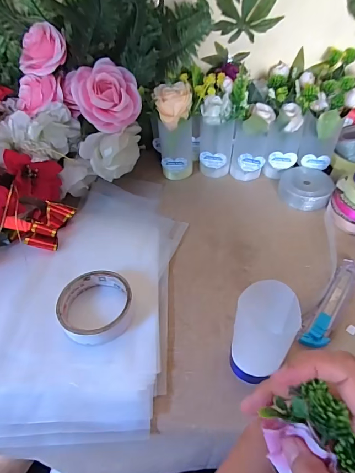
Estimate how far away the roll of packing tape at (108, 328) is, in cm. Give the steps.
Endpoints: (55, 309), (131, 309)
Actual span ≈ 9.0 cm
Apparent span = 131 − 55 = 76 px
Focal length ≈ 330 px
Distance = focal length × actual span ÷ apparent span = 330 × 9.0 ÷ 76 = 39.1 cm
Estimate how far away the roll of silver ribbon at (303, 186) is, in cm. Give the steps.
Endpoints: (278, 187), (334, 187)
Actual span ≈ 9.2 cm
Apparent span = 334 − 278 = 56 px
Distance = focal length × actual span ÷ apparent span = 330 × 9.2 ÷ 56 = 54.2 cm
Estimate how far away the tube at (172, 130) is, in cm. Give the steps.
Endpoints: (171, 83), (182, 179)
Actual span ≈ 15.7 cm
Apparent span = √((182 − 171)² + (179 − 83)²) = 97 px
Distance = focal length × actual span ÷ apparent span = 330 × 15.7 ÷ 97 = 53.4 cm
